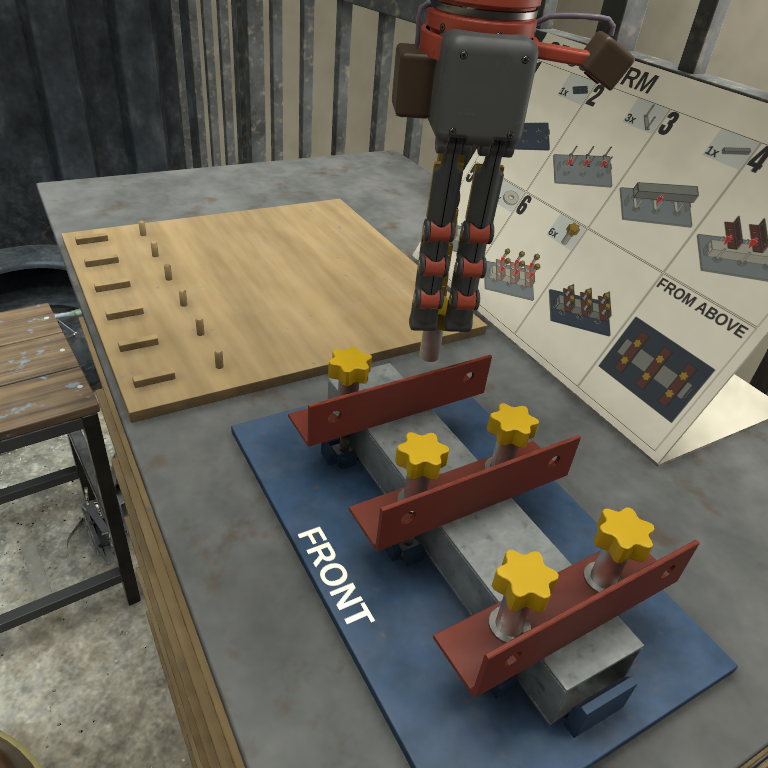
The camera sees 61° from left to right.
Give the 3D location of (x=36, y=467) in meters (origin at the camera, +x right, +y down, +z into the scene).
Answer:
(-0.877, 0.211, 1.657)

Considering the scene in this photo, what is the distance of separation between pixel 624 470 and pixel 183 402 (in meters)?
0.392

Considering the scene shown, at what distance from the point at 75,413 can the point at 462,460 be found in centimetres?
78.6

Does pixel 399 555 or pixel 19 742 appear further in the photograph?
pixel 19 742

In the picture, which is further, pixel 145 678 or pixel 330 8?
pixel 330 8

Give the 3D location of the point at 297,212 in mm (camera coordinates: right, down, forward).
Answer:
(-121, -239, 916)

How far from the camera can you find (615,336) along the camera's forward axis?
0.628 meters

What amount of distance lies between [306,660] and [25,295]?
2.233 metres

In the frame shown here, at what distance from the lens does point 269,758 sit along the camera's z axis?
1.189 feet

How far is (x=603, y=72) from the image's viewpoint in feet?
1.284

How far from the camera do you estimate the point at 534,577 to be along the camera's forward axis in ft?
1.134

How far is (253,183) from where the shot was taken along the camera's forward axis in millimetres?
1017

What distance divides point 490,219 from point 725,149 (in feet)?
0.997

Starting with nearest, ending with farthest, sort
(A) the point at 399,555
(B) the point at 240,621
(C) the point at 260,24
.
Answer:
(B) the point at 240,621
(A) the point at 399,555
(C) the point at 260,24

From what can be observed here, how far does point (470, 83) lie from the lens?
14.18 inches

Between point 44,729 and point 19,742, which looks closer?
point 19,742

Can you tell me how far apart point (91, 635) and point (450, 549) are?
45.50 inches

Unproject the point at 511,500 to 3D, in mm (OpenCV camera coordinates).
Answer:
(89, 82, 460)

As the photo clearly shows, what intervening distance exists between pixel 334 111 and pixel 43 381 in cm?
79.6

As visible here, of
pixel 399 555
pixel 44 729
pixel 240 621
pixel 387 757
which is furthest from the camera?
pixel 44 729

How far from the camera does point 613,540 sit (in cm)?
37.5

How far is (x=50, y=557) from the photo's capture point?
57.17 inches

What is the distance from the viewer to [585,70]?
1.284 ft
